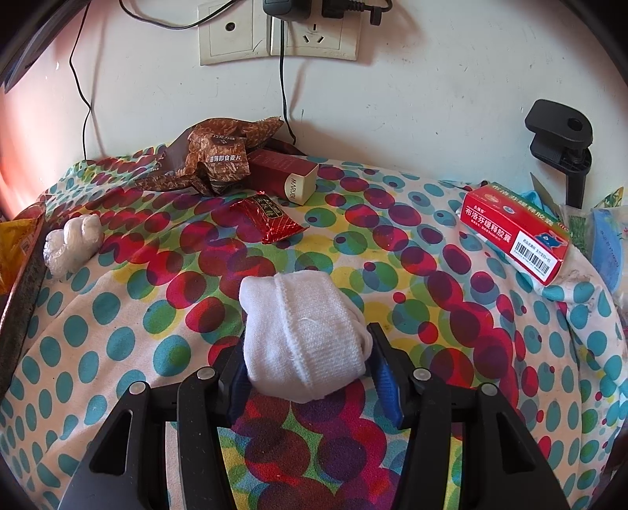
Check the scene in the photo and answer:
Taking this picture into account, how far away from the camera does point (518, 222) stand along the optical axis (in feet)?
0.594

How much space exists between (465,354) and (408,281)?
71mm

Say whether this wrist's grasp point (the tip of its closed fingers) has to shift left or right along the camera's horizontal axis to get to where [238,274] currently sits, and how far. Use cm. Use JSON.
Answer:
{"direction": "left", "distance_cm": 5.1}

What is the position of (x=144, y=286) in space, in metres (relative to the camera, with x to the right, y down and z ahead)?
(-0.118, 0.017, 0.131)

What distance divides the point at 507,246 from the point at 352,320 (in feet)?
0.726

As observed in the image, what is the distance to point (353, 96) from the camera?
24.0 cm

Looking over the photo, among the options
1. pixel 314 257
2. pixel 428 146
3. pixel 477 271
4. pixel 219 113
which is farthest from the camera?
pixel 428 146

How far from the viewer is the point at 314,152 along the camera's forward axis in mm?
306

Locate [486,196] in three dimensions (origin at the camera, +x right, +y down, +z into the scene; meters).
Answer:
(0.193, -0.075, 0.217)

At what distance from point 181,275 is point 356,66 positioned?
28.4cm

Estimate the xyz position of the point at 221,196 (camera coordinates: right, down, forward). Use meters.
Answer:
(-0.086, -0.058, 0.196)

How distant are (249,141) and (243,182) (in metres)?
0.047

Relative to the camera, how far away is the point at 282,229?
0.172 m

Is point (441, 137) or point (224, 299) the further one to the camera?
point (441, 137)

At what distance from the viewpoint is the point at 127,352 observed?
4.01 inches

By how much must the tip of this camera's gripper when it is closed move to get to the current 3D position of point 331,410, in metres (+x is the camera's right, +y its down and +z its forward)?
(0.006, 0.041, -0.022)

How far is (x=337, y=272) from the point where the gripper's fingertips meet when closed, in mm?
52

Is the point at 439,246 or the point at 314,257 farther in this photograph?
the point at 439,246

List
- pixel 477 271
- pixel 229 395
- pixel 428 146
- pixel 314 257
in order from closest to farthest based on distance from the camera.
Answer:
1. pixel 229 395
2. pixel 314 257
3. pixel 477 271
4. pixel 428 146

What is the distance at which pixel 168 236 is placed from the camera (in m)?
0.158

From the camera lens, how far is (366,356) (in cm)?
8.9

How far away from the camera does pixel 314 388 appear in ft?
0.270

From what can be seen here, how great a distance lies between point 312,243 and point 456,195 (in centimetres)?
23.9

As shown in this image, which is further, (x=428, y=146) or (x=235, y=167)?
(x=428, y=146)

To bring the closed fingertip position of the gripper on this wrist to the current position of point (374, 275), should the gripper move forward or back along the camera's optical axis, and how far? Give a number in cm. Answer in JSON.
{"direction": "forward", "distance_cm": 4.3}

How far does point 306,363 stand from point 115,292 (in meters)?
0.144

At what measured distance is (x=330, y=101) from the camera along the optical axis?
249mm
